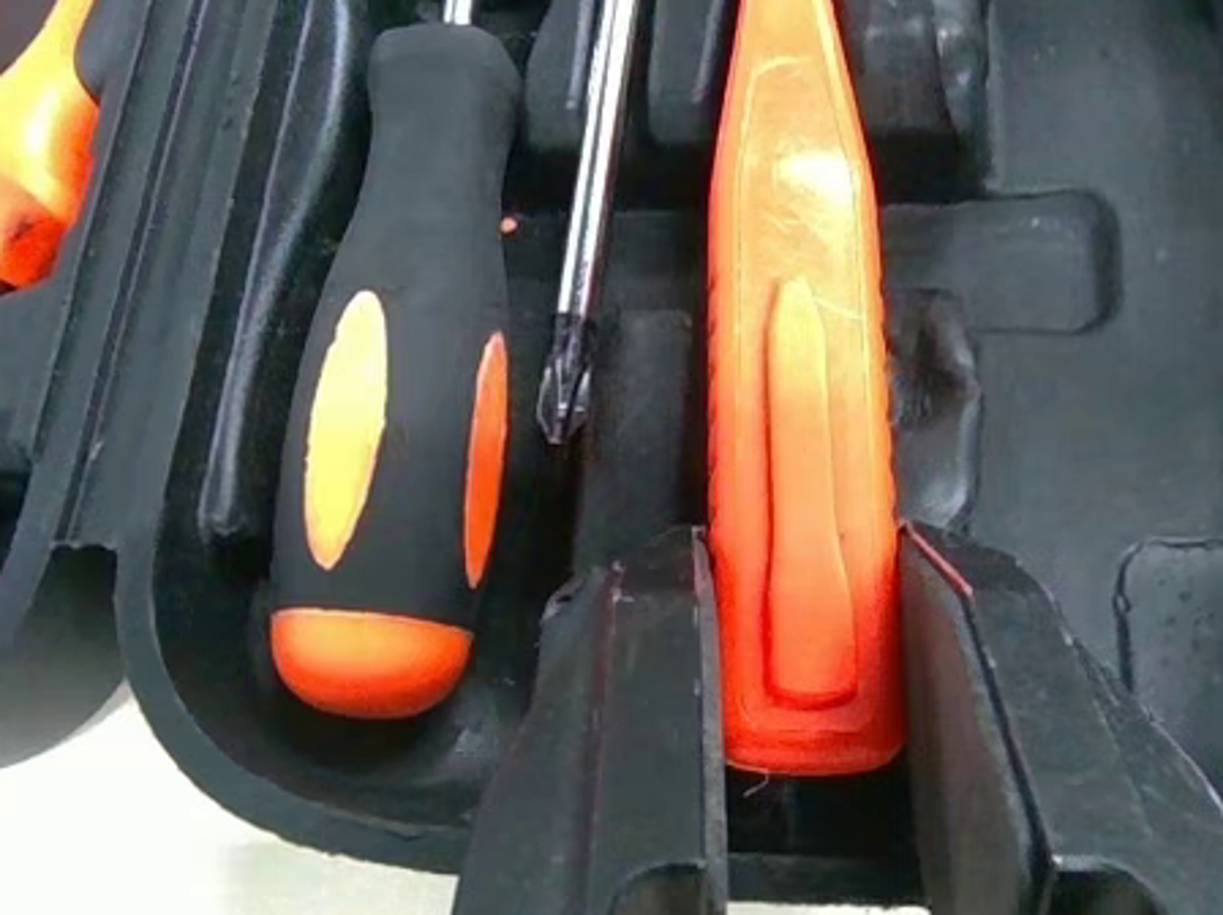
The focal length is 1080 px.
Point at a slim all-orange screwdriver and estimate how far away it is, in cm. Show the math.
Location: (796, 371)
Endpoints: (705, 325), (885, 320)
Apparent span = √((885 - 705)² + (325 - 320)²) = 180 px
Real span ≈ 1.7 cm
Distance = focal length · real span / apparent span = 1080 · 1.7 / 180 = 10.2 cm
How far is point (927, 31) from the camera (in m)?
0.120
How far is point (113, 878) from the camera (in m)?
0.121
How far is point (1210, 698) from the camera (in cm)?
10.8
